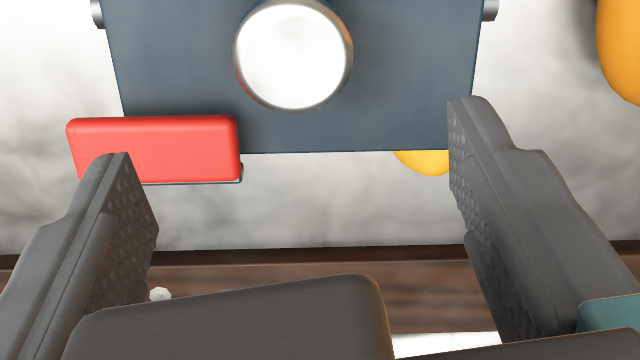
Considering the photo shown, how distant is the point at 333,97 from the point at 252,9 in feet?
0.14

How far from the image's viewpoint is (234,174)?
0.24 metres

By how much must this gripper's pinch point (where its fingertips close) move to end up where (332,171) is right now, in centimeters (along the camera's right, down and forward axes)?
(1.6, -0.3, 25.1)

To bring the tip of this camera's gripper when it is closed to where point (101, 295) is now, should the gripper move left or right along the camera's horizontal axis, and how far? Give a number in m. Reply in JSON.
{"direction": "left", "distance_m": 0.041}

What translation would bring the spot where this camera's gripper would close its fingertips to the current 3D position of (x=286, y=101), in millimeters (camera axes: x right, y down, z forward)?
(-5, -25, 51)

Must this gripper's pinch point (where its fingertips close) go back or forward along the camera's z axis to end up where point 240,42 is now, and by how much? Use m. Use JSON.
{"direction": "forward", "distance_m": 0.039}

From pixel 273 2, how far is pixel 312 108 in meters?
0.04

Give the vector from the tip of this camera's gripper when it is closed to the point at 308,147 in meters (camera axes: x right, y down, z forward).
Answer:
(0.002, -0.011, 0.096)

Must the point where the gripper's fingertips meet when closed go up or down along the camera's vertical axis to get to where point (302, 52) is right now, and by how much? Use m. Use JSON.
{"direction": "up", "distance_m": 0.041}

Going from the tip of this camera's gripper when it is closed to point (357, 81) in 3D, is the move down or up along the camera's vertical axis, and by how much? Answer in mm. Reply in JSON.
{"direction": "up", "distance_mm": 38}

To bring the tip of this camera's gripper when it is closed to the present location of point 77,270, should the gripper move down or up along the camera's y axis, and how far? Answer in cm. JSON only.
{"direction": "down", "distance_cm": 2.2}

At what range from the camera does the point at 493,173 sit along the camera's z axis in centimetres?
11.8

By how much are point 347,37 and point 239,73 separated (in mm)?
40

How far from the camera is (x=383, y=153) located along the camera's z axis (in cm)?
40.2

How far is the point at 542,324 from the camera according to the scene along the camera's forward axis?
0.291ft

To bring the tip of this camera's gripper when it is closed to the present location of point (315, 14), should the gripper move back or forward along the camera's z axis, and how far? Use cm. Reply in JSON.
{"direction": "forward", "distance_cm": 3.4}

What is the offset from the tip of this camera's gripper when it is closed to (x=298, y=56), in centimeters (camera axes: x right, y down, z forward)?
(0.0, -4.0, 4.2)

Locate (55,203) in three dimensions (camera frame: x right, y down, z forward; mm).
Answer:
(-196, 17, 420)

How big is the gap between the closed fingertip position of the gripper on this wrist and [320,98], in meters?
0.06

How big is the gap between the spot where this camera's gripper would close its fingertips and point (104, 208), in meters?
0.05
